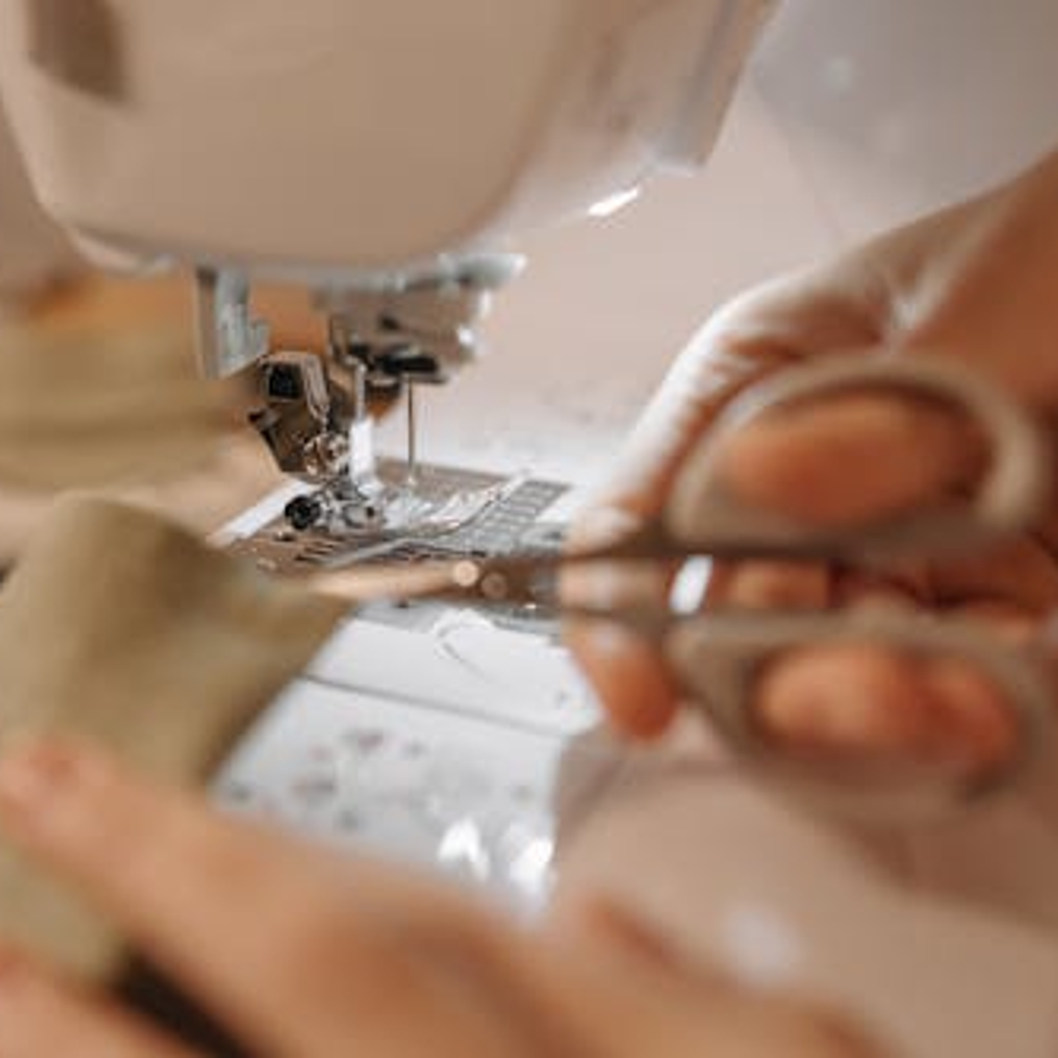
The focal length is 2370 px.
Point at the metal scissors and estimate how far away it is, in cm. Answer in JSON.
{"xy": [771, 635], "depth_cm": 34.1}
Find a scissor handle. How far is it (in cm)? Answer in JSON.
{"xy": [837, 777], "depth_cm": 34.6}
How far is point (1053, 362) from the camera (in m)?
0.390
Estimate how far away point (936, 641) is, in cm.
33.1
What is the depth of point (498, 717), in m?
0.399
